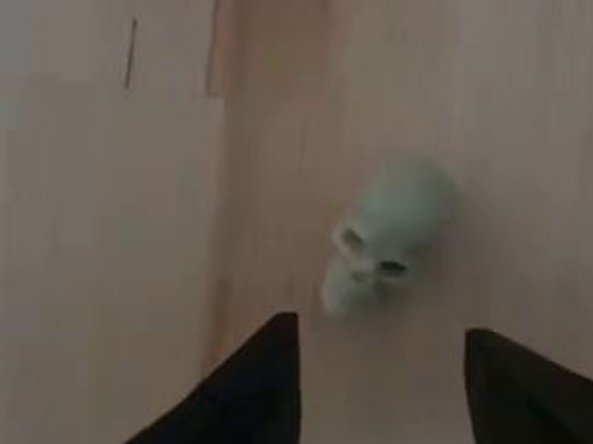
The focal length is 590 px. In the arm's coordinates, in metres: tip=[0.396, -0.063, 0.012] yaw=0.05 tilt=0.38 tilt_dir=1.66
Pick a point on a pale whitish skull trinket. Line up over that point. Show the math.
Pale whitish skull trinket: pixel (385, 257)
Spot straight below the gripper: (403, 351)
Gap right in the image ≈ -0.004 m
Gap up in the image ≈ 0.019 m
Image right, in the arm's axes = (cos(yaw), sin(yaw)) = (cos(0.05), sin(0.05)) = (0.999, 0.050)
Image up, in the arm's axes = (-sin(yaw), cos(yaw)) = (-0.050, 0.999)
Move = gap right × image right + gap up × image up = -0.004 × (0.999, 0.050) + 0.019 × (-0.050, 0.999) = (-0.005, 0.019) m
New position = tip + move = (0.396, -0.063) + (-0.005, 0.019) = (0.391, -0.044) m
Distance to move = √((-0.005)² + 0.019²) = 0.01965 m
Lined up before the move (within 0.02 m)? 0.01965 < 0.02, so yes
